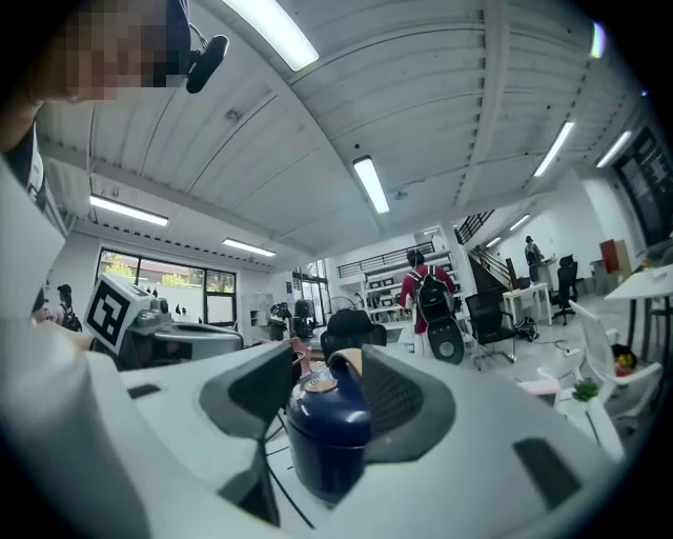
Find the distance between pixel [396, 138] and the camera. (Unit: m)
1.44 metres.
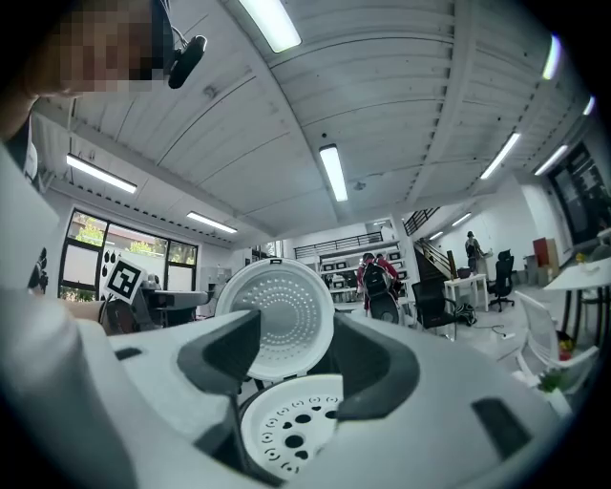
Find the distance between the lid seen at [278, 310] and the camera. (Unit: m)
0.31 metres.
